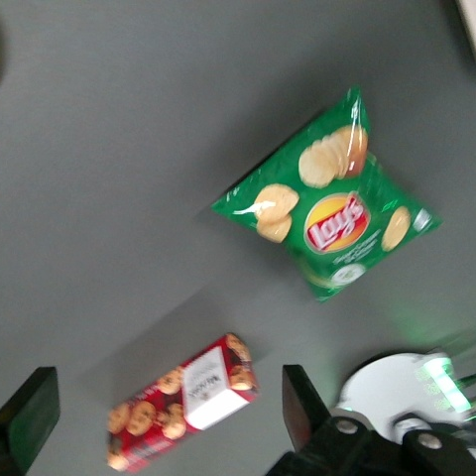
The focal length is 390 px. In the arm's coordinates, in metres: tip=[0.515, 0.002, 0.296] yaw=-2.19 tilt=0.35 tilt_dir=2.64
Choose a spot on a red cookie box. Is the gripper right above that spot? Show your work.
Red cookie box: at (183, 401)
Where the gripper would land: (169, 162)
Offset right in the picture ≈ 0.006 m
Offset up in the picture ≈ -0.306 m
Picture right, in the arm's axes = (cos(yaw), sin(yaw)) = (cos(-2.19), sin(-2.19)) = (-0.580, -0.814)
Picture up, in the arm's axes = (-sin(yaw), cos(yaw)) = (0.814, -0.580)
Move = offset right × picture right + offset up × picture up = 0.006 × (-0.580, -0.814) + (-0.306) × (0.814, -0.580) = (-0.253, 0.173) m
New position = tip + move = (0.515, 0.002) + (-0.253, 0.173) = (0.262, 0.175) m
Distance to move = √((-0.253)² + 0.173²) = 0.306 m
Lined up (within 0.02 m)? 0.306 ≥ 0.02, so no
